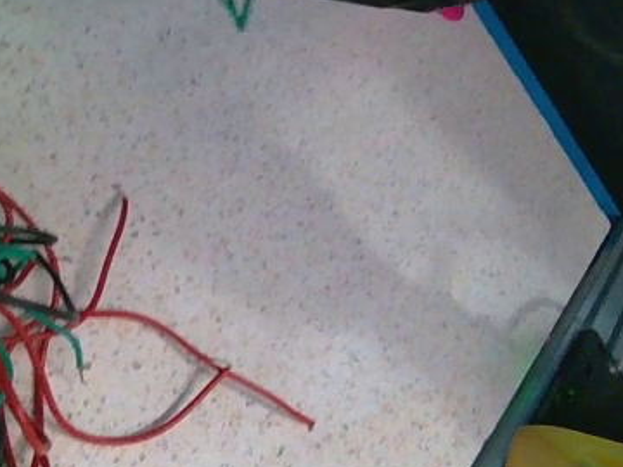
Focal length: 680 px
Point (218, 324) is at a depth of 34.2 cm.
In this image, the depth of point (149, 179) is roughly 34.4 cm.
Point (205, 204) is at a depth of 36.3 cm.
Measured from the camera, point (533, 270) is 57.2 cm away.
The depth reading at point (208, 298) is 34.3 cm.
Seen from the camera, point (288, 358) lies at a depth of 36.5 cm.
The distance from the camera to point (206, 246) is 35.4 cm.
